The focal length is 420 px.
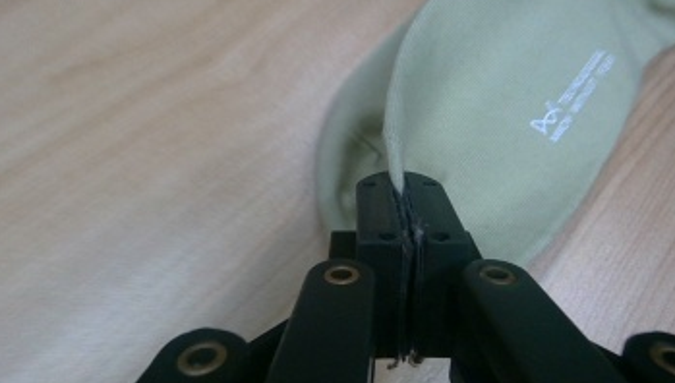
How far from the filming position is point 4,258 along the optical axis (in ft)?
0.427

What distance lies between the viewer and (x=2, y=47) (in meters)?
0.160

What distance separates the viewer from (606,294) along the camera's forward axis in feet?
0.429

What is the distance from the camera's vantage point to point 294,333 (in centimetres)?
6.0

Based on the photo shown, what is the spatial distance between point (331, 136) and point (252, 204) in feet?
0.113

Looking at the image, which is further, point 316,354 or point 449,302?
point 449,302

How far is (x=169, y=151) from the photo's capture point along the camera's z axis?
5.72 inches

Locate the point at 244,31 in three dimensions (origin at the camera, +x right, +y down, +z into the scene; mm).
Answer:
(-36, -62, 166)

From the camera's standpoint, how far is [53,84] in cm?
15.4

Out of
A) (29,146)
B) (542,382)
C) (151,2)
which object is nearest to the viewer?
(542,382)

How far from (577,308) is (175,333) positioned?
123 millimetres

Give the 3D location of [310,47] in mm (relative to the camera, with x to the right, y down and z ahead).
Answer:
(-10, -56, 165)

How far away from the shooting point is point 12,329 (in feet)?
0.400

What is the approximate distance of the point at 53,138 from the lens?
0.146 meters

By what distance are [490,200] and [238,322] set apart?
0.275 ft

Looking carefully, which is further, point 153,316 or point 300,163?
point 300,163

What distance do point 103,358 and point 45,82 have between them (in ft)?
0.330

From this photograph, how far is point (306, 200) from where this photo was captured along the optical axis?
0.458 feet

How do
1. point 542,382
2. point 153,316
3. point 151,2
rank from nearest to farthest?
point 542,382 < point 153,316 < point 151,2

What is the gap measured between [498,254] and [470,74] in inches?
2.43

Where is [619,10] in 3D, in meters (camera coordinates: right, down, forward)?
(0.117, -0.075, 0.169)

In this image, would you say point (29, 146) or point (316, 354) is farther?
point (29, 146)

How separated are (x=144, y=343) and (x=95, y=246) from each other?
0.034m
